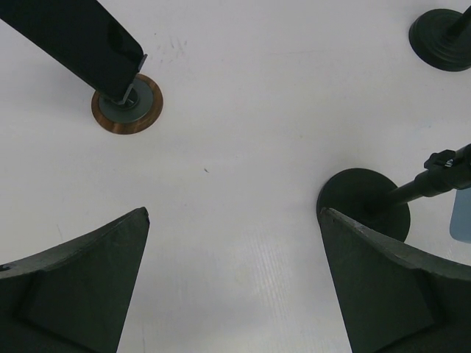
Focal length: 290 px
**Question:** How far must you still advance to be level with the brown-based stand at pixel x=126, y=109, in inches? Roughly is fine. Digits only.
**Answer:** 9

**Question:** You're trying to reach the dark phone at pixel x=70, y=33. Move left or right?
**Answer:** left

**Question:** Along the gripper's pointing direction, would the dark phone at pixel x=70, y=33 lie beyond a 4 inches advance?
**Answer:** Yes

**Question:** Looking at the image, is the brown-based stand at pixel x=126, y=109 situated on the gripper's left or right?
**Answer:** left

